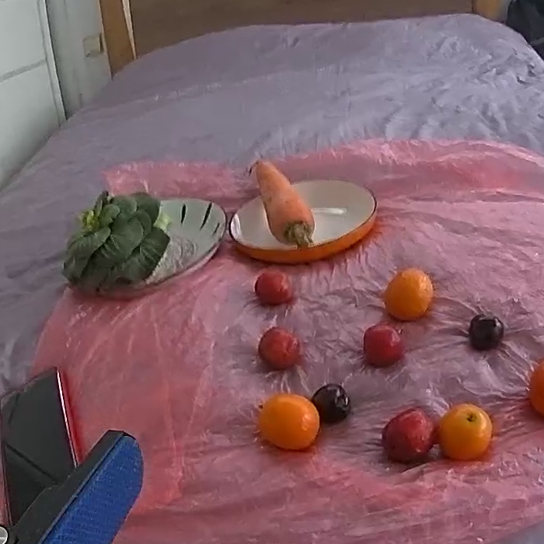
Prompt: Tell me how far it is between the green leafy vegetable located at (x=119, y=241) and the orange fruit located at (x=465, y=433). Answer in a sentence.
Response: The distance from the green leafy vegetable located at (x=119, y=241) to the orange fruit located at (x=465, y=433) is 0.366 m.

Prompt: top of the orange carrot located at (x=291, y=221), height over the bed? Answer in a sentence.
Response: The top of the orange carrot located at (x=291, y=221) is 0.038 m above the bed.

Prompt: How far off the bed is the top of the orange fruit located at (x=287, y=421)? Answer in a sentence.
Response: The top of the orange fruit located at (x=287, y=421) is 0.017 m above the bed.

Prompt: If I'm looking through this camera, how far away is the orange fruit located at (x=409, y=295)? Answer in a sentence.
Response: The distance from the camera to the orange fruit located at (x=409, y=295) is 0.395 m.

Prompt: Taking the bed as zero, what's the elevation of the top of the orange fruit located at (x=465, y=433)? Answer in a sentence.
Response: The top of the orange fruit located at (x=465, y=433) is 0.020 m above the bed.

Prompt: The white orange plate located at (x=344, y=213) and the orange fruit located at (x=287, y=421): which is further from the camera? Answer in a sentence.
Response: Of the white orange plate located at (x=344, y=213) and the orange fruit located at (x=287, y=421), the one farther from the camera is the white orange plate.

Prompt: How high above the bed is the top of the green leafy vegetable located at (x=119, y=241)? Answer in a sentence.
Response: The top of the green leafy vegetable located at (x=119, y=241) is 0.069 m above the bed.

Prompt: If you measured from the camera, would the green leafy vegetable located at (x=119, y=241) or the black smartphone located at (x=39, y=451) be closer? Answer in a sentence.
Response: Of the green leafy vegetable located at (x=119, y=241) and the black smartphone located at (x=39, y=451), the shallower in depth is the black smartphone.

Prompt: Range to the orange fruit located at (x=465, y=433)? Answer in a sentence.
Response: Measured from the camera, the orange fruit located at (x=465, y=433) is 0.288 m away.

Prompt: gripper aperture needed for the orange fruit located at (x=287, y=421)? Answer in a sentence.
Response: The estimated width of the orange fruit located at (x=287, y=421) is 0.041 m.

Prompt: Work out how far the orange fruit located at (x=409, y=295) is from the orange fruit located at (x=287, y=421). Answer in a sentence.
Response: The orange fruit located at (x=409, y=295) and the orange fruit located at (x=287, y=421) sit about 0.152 m from each other.

